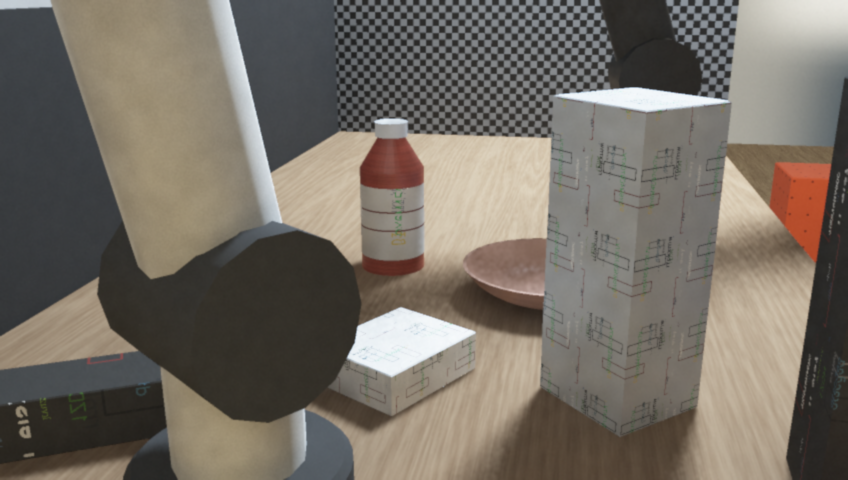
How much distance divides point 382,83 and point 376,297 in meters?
0.814

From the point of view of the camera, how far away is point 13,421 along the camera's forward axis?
1.473 ft

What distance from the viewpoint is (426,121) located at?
1.443 m

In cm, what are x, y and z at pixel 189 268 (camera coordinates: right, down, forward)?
(-9.6, 1.2, 32.7)

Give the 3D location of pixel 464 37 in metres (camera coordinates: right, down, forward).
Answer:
(0.070, -0.349, 1.387)

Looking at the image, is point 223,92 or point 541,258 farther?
point 541,258

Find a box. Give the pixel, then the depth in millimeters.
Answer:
(404, 360), 514 millimeters

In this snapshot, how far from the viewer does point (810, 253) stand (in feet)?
9.044

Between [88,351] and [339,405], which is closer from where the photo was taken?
[339,405]

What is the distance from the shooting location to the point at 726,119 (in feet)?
1.492

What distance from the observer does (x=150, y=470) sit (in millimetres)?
387

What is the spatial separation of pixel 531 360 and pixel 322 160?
2.393 feet

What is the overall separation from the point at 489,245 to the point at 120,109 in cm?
47.6

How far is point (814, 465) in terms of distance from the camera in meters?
0.393

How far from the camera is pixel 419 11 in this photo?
4.554ft

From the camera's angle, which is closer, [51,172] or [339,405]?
[339,405]

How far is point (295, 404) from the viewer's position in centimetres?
35.6

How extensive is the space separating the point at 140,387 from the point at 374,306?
243 mm
